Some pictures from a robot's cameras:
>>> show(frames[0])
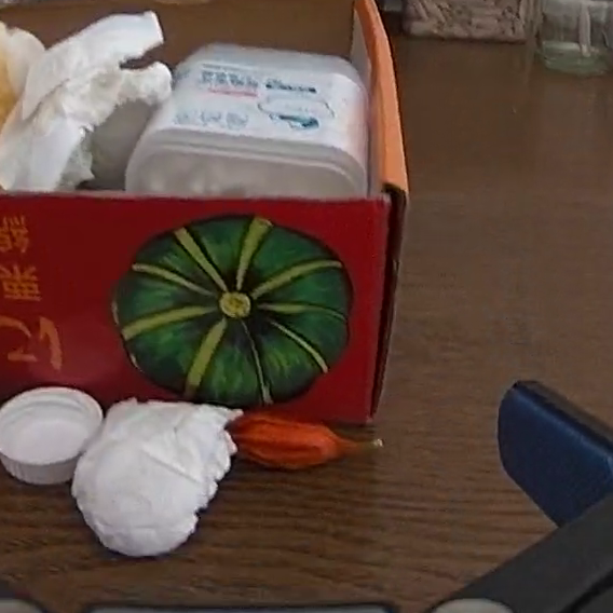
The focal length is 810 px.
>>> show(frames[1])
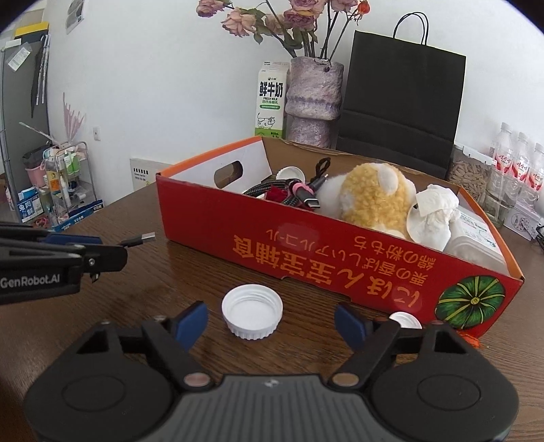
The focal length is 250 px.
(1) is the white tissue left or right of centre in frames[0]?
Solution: Left
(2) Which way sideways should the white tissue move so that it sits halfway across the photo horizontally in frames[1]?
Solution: Left
